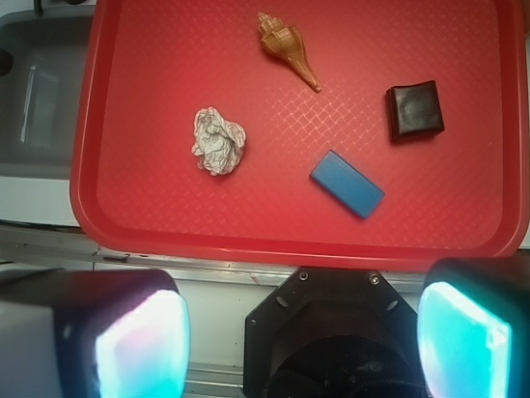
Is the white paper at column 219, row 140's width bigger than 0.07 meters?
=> No.
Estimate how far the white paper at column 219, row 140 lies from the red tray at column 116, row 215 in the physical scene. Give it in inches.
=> Roughly 5.2 inches.
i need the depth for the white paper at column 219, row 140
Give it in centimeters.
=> 25.8 centimeters.
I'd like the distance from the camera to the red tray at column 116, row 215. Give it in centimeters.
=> Approximately 29.4 centimeters.
